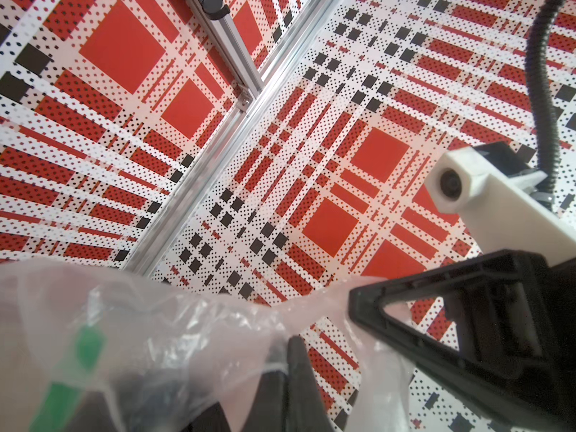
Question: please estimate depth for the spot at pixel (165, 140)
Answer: 393 millimeters

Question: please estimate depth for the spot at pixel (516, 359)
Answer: 102 millimeters

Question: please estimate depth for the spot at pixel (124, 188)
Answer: 382 millimeters

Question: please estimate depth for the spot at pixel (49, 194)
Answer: 311 millimeters

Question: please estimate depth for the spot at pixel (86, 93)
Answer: 282 millimeters

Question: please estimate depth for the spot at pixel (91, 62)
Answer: 268 millimeters

